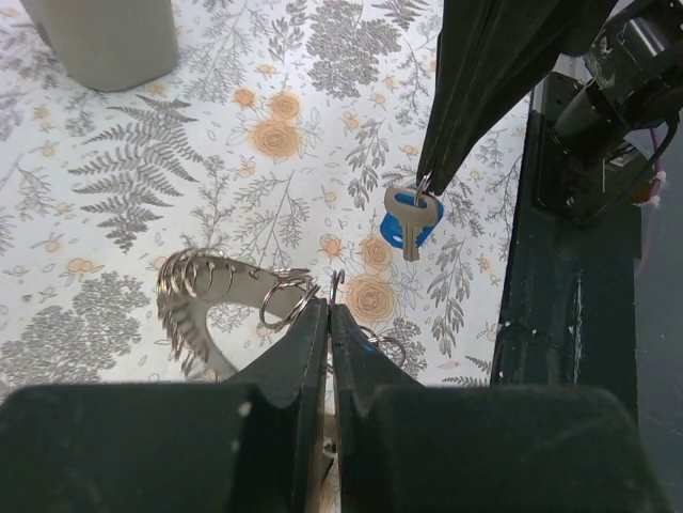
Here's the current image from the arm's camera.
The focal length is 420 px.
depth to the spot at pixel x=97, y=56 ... 0.34m
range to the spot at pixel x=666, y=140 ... 0.36m
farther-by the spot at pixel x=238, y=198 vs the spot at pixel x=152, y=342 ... 0.06m
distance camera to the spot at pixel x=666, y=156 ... 0.47m
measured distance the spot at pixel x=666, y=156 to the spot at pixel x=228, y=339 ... 0.51m
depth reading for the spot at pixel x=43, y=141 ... 0.34m
